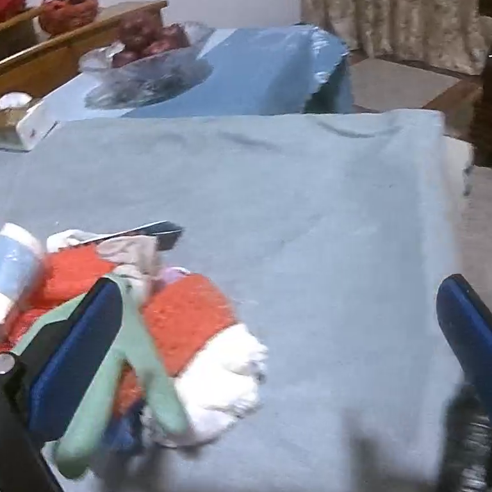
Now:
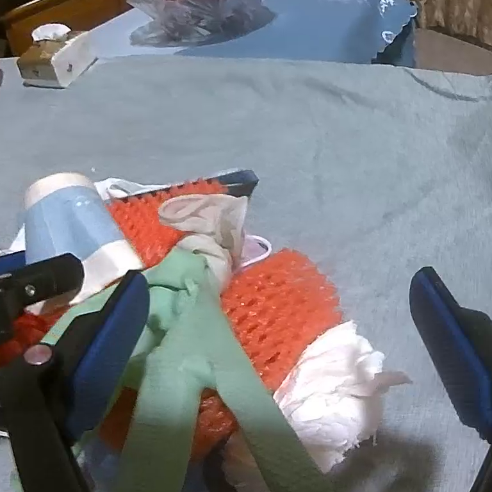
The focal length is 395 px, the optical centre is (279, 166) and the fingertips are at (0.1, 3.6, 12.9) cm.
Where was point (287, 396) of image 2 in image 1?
[184, 376]
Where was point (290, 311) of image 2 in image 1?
[193, 317]
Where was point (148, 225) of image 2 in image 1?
[91, 265]
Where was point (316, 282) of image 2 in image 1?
[216, 296]
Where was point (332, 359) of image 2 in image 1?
[223, 350]
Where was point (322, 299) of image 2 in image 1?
[219, 308]
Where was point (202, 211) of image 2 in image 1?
[128, 248]
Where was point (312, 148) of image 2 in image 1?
[227, 191]
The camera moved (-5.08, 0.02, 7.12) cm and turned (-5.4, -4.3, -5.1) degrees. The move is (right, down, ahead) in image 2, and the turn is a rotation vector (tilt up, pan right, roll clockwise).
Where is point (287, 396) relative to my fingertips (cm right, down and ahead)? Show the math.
Match in image 1: (184, 376)
Lens distortion: too large to triangulate
Estimated depth ≈ 13.9 cm
Right of the camera ≈ 0.4 cm
Down from the camera ≈ 9.2 cm
Offset = (right, down, depth) - fingertips = (0.4, 9.2, 13.9) - (0.1, 3.6, 12.9) = (0.3, 5.6, 1.0) cm
Would the fingertips close on that exact spot? no
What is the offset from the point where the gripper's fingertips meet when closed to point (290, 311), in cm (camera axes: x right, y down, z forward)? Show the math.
Match in image 1: (193, 317)
Lens distortion: too large to triangulate
Estimated depth ≈ 16.8 cm
Right of the camera ≈ 0.5 cm
Down from the camera ≈ 6.4 cm
Offset = (right, down, depth) - fingertips = (0.5, 6.4, 16.8) - (0.1, 3.6, 12.9) = (0.4, 2.8, 3.9) cm
Would the fingertips close on that exact spot? no
